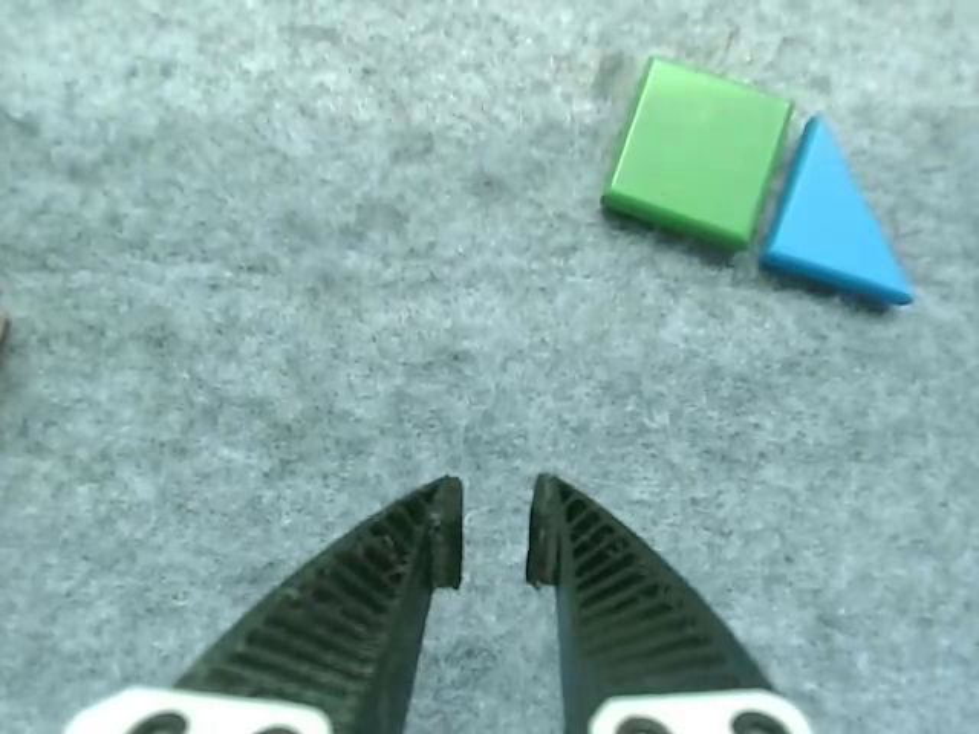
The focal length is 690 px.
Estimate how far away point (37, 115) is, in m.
0.171
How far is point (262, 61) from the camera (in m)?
0.172
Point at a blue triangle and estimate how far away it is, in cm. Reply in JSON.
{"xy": [828, 240], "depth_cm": 16.1}
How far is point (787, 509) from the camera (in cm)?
15.9
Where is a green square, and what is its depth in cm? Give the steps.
Pixel: (705, 136)
Edges: (673, 228), (723, 80)
Apparent span = √((723 - 673)² + (228 - 80)²) = 156 px
Real span ≈ 3.7 cm
Depth = focal length · real span / apparent span = 690 · 3.7 / 156 = 16.4 cm
